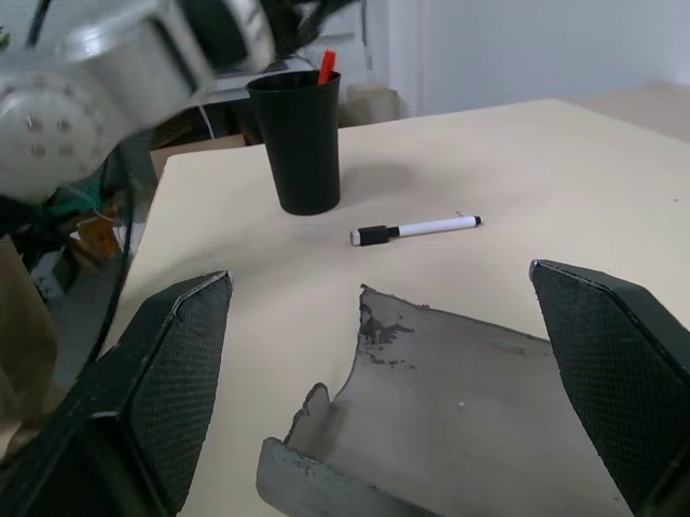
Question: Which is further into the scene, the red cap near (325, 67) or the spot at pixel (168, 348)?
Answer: Out of the red cap near (325, 67) and the spot at pixel (168, 348), the one further from the camera is the red cap near (325, 67).

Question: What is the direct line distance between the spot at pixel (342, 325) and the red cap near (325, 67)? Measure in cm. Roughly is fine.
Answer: The estimated distance from the red cap near (325, 67) to the spot at pixel (342, 325) is 22 cm.

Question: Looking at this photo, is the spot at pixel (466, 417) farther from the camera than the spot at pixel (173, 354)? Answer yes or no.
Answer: yes

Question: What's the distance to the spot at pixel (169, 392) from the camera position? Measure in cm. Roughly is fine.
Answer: The z-distance from the camera to the spot at pixel (169, 392) is 7 cm.

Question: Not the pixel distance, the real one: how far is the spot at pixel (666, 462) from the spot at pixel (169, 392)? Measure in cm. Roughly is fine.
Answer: The spot at pixel (169, 392) lies at a distance from the spot at pixel (666, 462) of about 7 cm.

